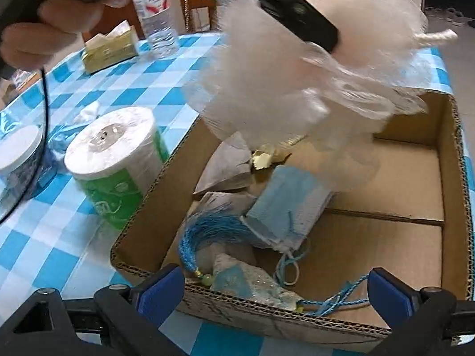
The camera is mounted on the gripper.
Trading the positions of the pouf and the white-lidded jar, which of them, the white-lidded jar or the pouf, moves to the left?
The pouf.
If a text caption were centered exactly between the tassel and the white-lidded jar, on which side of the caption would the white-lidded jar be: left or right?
Left.
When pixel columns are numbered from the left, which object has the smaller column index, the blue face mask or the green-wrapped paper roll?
The green-wrapped paper roll.
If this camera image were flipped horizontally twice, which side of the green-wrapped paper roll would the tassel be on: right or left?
Right.
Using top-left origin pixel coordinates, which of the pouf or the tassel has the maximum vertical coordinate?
The tassel.
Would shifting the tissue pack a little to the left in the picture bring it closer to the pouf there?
No.
